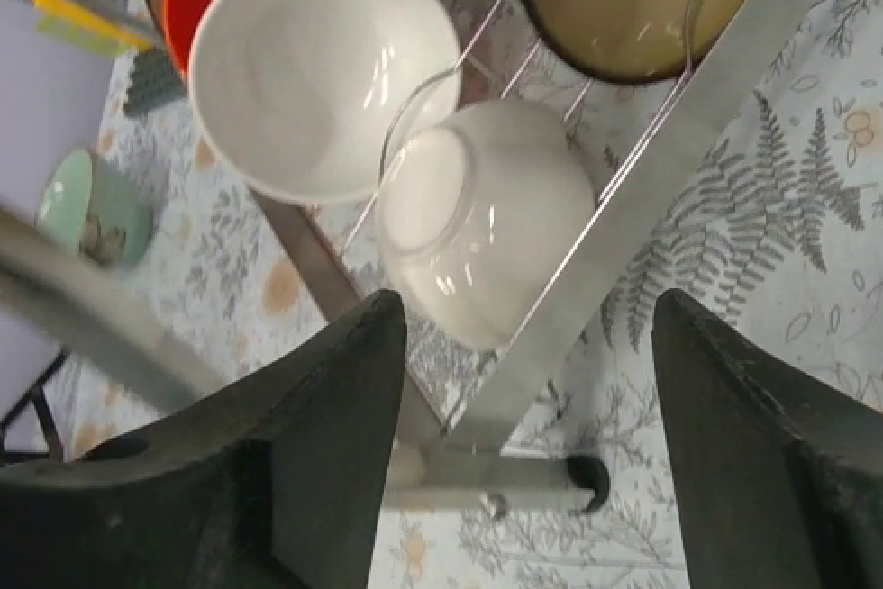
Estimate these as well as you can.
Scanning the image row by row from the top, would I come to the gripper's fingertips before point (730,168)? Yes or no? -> No.
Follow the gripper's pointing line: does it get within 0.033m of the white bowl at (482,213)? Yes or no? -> No.
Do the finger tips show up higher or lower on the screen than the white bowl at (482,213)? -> Lower.
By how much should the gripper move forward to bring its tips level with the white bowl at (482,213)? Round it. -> 0.09m.
